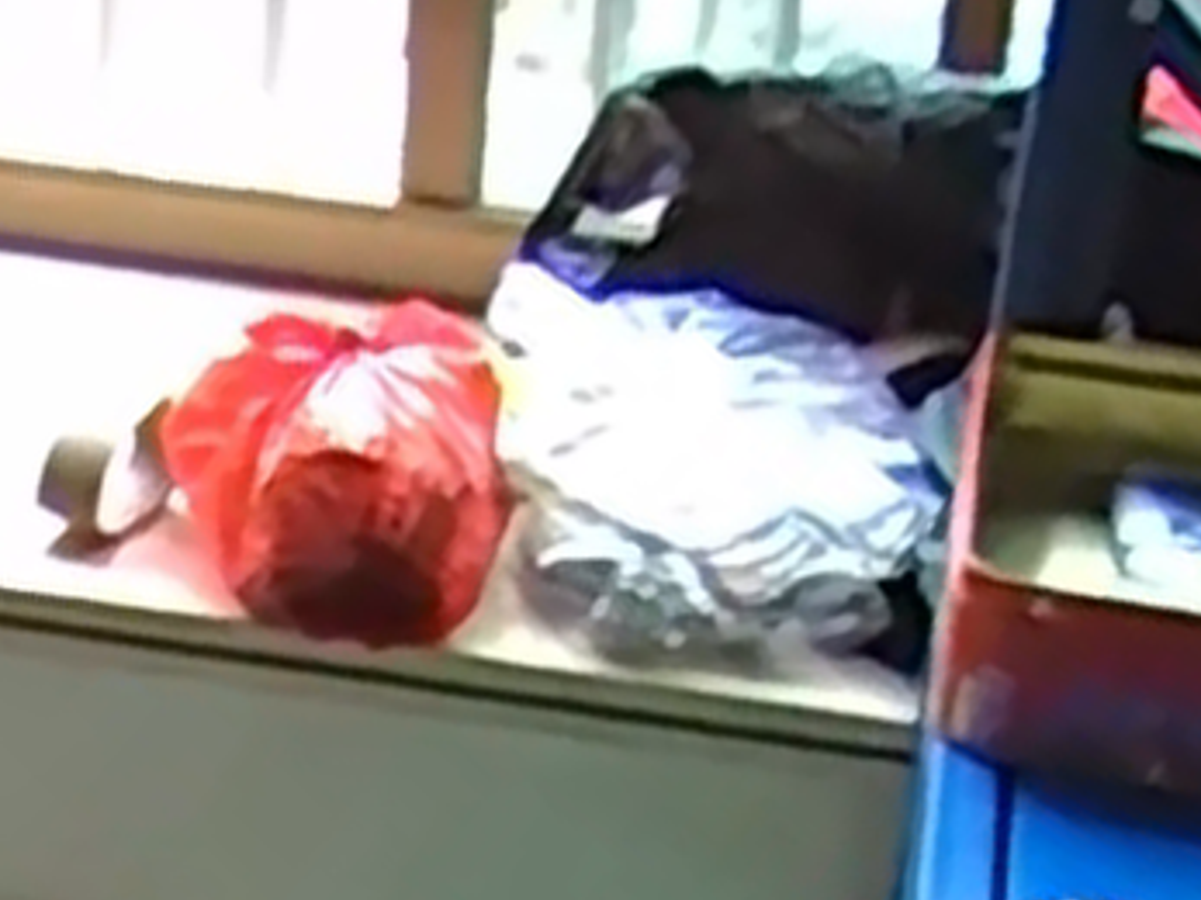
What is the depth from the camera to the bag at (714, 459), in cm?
131.1
